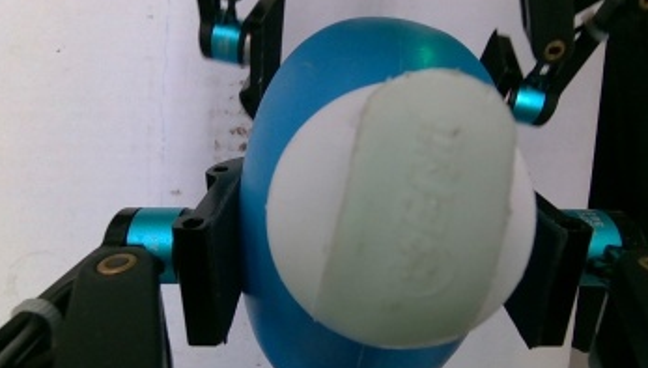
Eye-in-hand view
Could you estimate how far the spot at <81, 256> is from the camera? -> Approx. 29.9 cm.
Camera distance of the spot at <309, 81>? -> Approx. 7.7 cm.
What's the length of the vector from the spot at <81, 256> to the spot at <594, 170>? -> Approx. 46.6 cm.
